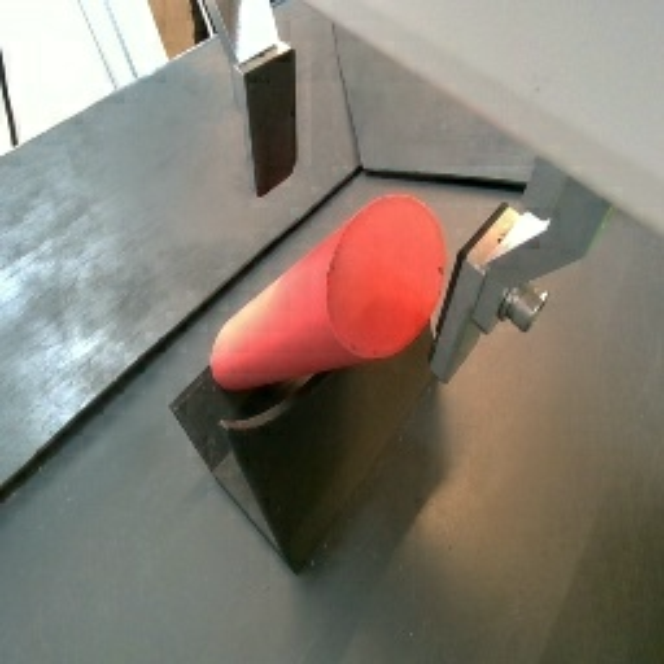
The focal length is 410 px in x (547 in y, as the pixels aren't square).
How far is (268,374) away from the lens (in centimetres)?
18.5

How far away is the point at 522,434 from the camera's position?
0.654ft

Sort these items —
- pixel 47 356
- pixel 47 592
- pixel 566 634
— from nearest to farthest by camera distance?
pixel 566 634 < pixel 47 592 < pixel 47 356

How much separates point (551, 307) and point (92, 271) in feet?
1.197

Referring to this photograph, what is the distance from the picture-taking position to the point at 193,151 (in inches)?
16.64

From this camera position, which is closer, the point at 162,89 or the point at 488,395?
the point at 488,395

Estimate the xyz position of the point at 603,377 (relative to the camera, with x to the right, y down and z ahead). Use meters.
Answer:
(0.142, 0.016, 0.205)

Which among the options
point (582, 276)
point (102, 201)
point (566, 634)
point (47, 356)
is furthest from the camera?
point (102, 201)

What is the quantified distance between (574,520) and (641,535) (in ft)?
0.073

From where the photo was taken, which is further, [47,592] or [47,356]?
[47,356]

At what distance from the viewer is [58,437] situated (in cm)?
32.1

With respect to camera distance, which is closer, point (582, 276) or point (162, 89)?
point (582, 276)

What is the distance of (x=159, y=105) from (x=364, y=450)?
0.372 metres

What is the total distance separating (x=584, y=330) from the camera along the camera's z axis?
22.7 centimetres

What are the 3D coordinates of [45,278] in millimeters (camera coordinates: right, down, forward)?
(-241, -36, 347)

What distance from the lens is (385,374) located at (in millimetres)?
208

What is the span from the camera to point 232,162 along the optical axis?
432 millimetres

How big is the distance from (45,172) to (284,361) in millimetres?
347

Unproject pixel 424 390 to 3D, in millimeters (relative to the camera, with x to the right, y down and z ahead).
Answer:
(58, 24, 237)

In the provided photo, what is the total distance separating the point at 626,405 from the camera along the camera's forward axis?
0.626 feet

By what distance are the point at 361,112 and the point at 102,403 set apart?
0.359 metres

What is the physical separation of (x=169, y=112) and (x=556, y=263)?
0.431m

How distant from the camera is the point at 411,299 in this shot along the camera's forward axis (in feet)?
0.439
